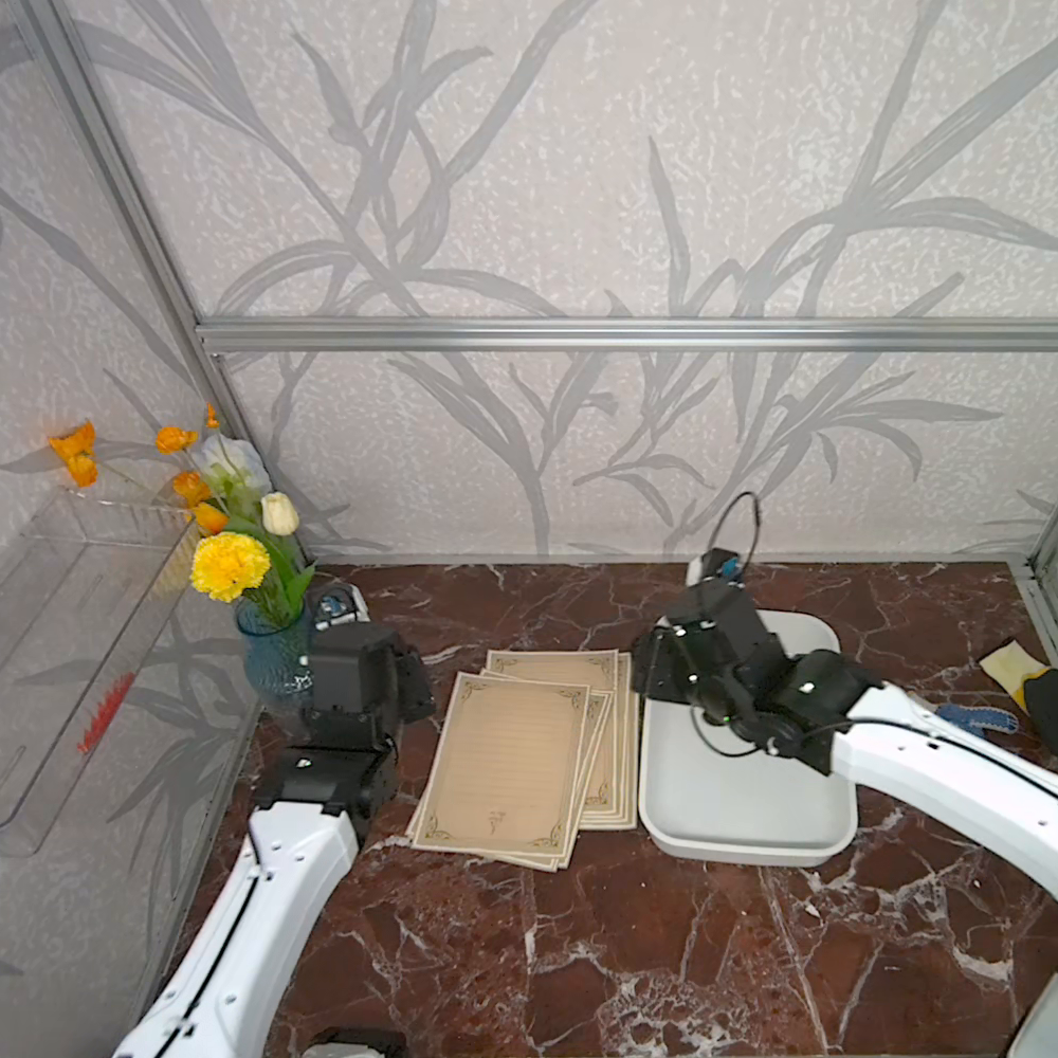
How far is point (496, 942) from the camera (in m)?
0.866
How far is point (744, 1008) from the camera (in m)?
0.820
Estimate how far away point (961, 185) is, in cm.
85.8
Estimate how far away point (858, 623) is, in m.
1.155
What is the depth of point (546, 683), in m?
1.093
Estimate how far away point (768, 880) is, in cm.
90.7
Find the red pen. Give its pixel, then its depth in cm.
(105, 713), 67.1 cm
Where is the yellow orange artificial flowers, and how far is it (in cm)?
(242, 553), 78.9 cm
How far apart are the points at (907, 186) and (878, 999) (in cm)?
88.0
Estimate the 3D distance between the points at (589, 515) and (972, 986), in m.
0.802
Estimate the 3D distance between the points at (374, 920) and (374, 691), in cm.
39.2
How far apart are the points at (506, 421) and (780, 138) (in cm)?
48.3
